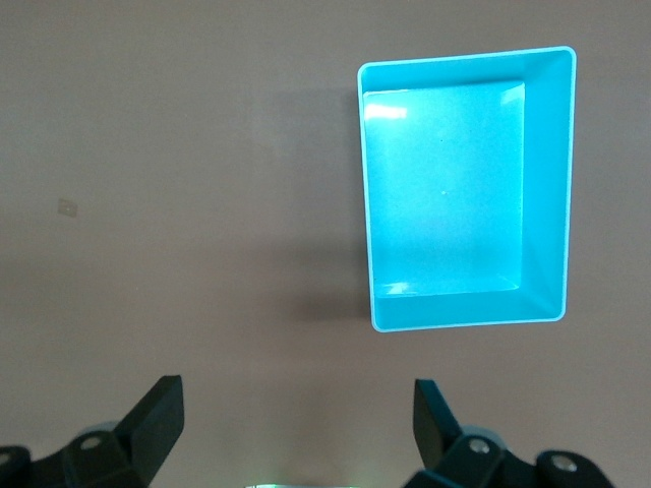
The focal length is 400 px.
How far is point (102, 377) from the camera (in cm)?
63.2
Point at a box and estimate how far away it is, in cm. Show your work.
Pixel: (541, 183)
Endpoints: (465, 56), (481, 324)
Span in the image = √((481 - 465)² + (324 - 56)²) = 268 px
Actual span ≈ 32.3 cm
Distance = focal length × actual span / span in the image = 400 × 32.3 / 268 = 48.2 cm
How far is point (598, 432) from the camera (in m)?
0.625
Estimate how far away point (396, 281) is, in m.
0.588
